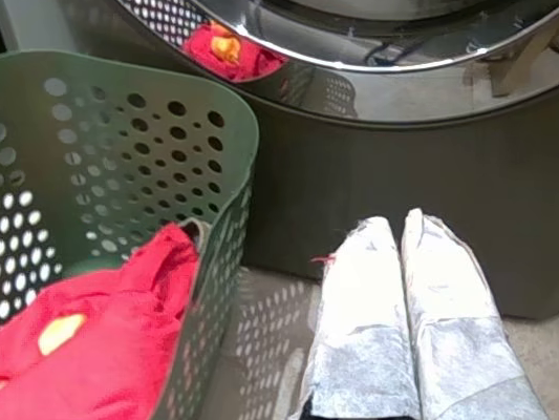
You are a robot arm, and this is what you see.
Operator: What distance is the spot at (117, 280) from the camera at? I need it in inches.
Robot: 25.7 inches.
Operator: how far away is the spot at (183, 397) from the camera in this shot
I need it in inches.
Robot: 22.0 inches, roughly.
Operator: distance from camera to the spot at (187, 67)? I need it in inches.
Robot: I'd estimate 25.5 inches.
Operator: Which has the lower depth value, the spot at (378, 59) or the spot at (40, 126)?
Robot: the spot at (378, 59)
